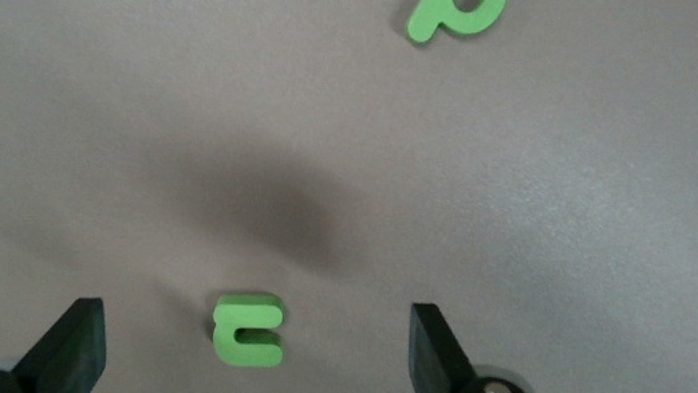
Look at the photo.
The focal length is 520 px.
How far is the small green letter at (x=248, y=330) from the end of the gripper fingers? 30 mm, roughly.
